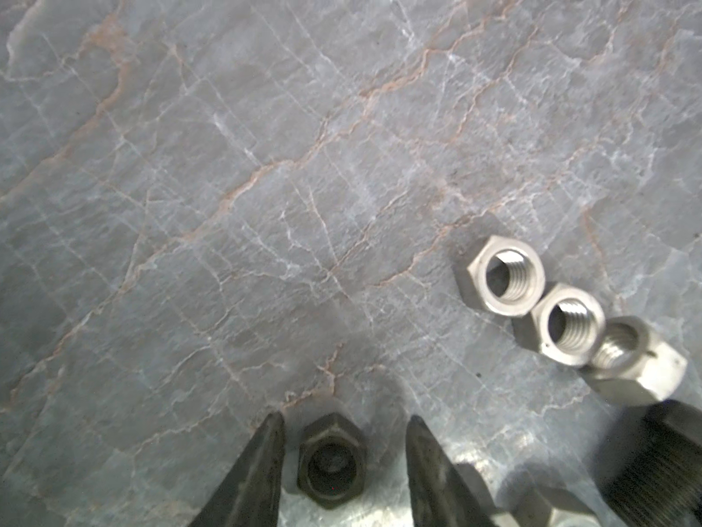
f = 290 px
Question: Could you tell me how far apart the black hex nut near 332,460 and the spot at 193,28 really are (inches)? No need to be exact. Say it as you would aloud.
Answer: six inches

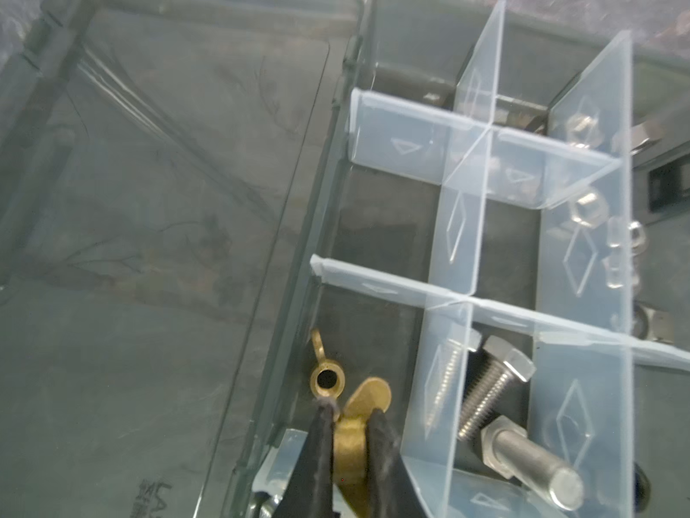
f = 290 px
Question: Could you tell me how far apart the brass wing nut near 350,449 and the spot at 175,101 really are (inches)? No need to be exact. Say it as you would aloud.
Answer: eight inches

